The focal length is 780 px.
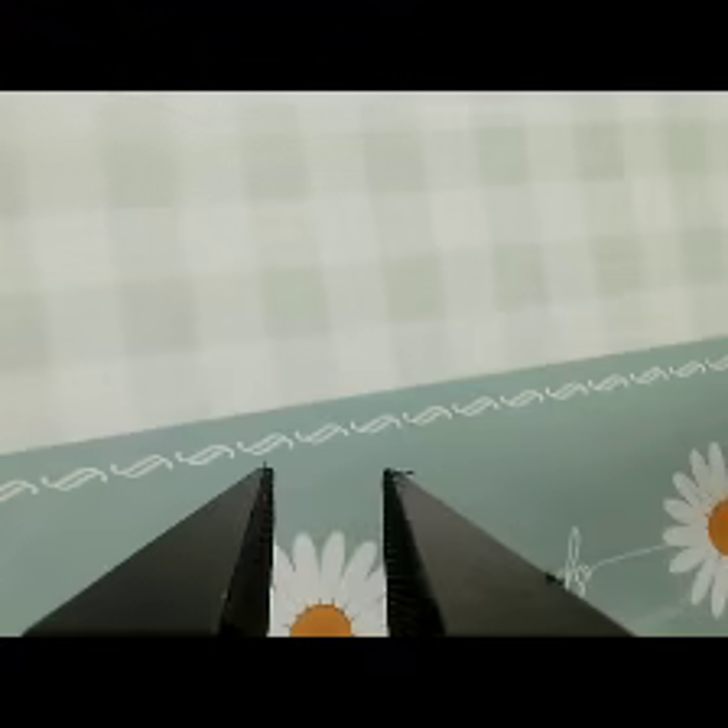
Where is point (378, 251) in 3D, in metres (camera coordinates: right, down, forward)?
(0.024, -0.075, 0.472)

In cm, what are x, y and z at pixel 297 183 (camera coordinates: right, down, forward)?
(-2.4, -11.3, 45.5)

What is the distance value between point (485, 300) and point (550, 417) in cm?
8.9

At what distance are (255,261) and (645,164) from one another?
293 millimetres

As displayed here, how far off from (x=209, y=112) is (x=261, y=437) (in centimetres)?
18.5

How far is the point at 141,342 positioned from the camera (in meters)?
0.420

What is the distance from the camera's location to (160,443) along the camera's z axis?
0.420m

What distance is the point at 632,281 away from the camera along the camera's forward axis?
0.539 metres

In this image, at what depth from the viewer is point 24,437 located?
0.396 m

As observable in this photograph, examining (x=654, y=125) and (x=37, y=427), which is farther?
(x=654, y=125)

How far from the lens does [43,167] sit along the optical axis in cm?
40.7

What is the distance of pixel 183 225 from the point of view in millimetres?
431

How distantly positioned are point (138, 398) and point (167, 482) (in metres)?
0.048

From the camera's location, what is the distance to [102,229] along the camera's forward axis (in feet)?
1.363

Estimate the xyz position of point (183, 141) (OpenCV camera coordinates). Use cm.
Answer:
(-8.6, -13.1, 43.3)

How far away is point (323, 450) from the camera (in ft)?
1.485

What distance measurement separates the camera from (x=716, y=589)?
0.547 meters

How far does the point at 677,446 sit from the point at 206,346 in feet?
1.101

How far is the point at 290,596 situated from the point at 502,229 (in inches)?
10.38
